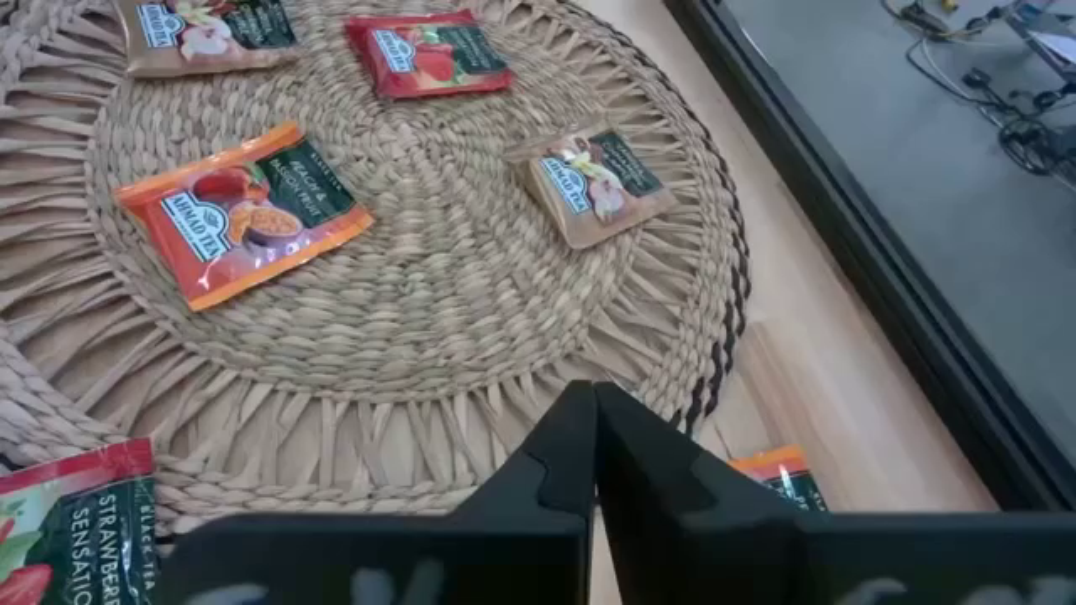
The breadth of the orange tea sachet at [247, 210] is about 0.07 m.
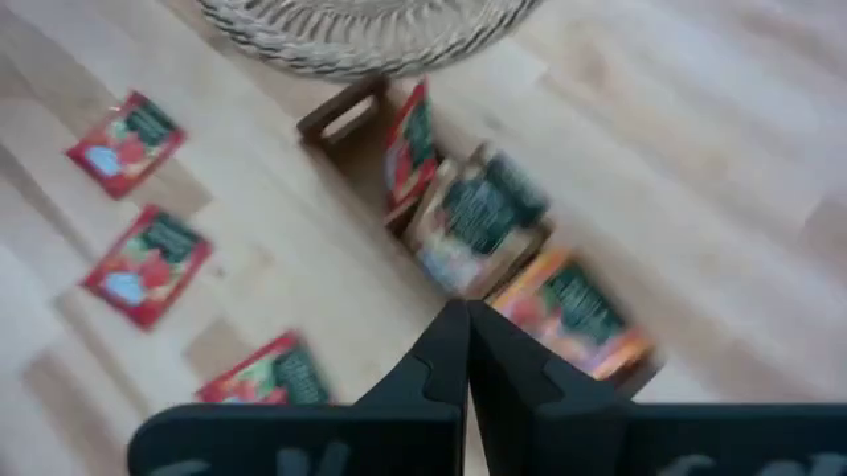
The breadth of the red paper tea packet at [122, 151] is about 0.07 m.
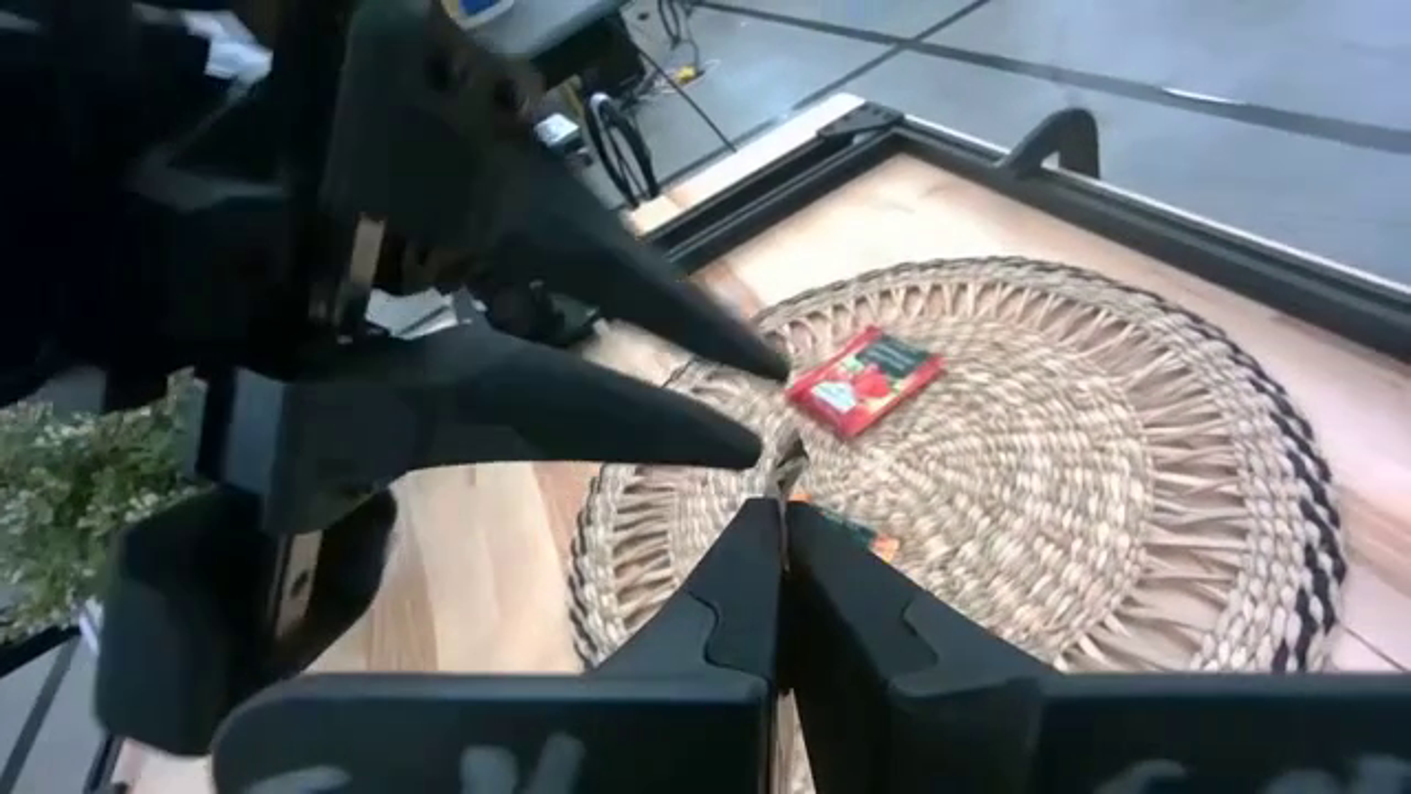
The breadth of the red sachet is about 0.07 m.
